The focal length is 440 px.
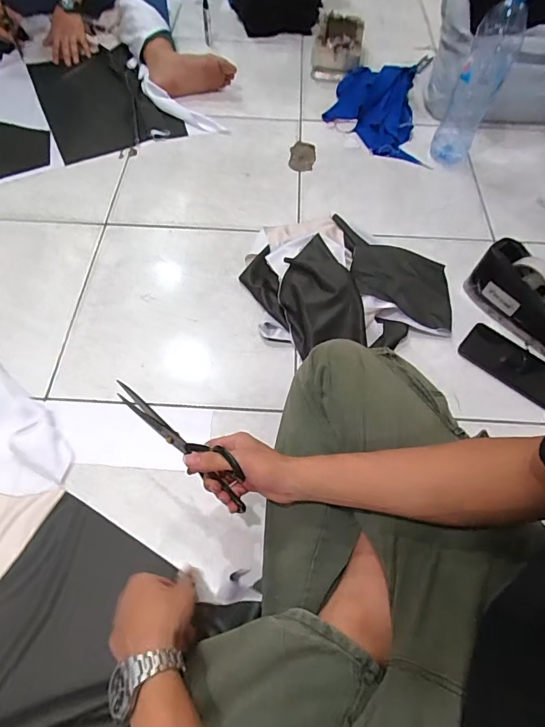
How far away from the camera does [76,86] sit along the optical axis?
1.142 metres

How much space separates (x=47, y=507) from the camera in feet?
1.991

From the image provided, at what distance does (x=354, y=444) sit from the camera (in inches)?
20.94

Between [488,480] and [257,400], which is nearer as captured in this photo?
[488,480]

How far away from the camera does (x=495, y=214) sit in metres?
0.895

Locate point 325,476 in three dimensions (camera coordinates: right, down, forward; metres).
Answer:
(0.059, 0.124, 0.486)

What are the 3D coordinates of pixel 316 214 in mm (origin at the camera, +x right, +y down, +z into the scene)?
(93, -317, 923)

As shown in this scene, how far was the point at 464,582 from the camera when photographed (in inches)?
17.83

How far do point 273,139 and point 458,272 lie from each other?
0.540 metres

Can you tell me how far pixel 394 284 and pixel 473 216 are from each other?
296 millimetres

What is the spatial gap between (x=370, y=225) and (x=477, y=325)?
0.303 metres

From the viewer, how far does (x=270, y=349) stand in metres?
0.744

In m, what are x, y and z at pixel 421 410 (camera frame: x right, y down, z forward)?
(0.188, 0.059, 0.555)

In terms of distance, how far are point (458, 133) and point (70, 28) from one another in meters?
1.155

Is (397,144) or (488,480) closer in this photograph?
(488,480)

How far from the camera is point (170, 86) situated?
3.648ft

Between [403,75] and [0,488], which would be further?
[403,75]

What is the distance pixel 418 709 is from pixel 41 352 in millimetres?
705

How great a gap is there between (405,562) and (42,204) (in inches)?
37.48

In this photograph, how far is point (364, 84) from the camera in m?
1.068

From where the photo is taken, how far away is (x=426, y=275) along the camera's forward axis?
30.84 inches

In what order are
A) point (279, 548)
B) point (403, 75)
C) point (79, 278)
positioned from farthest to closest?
point (403, 75) > point (79, 278) > point (279, 548)

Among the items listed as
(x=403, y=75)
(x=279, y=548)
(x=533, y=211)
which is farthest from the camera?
(x=403, y=75)
